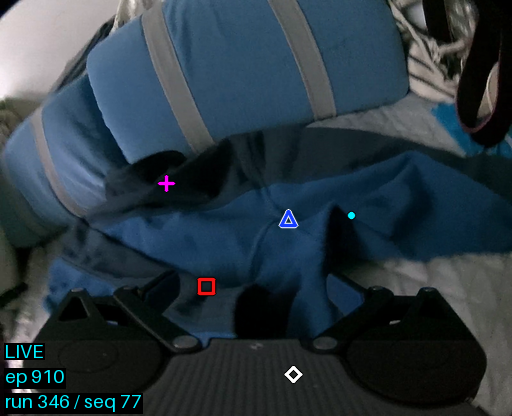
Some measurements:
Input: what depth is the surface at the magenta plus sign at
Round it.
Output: I'd say 32 centimeters.
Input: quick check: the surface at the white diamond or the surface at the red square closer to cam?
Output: The nearer one is the surface at the white diamond.
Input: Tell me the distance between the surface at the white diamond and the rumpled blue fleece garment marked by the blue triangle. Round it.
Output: Somewhere around 21 centimeters.
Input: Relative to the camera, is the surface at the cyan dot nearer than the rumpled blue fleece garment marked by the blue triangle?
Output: Yes.
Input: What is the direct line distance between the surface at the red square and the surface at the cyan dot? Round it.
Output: Roughly 15 centimeters.
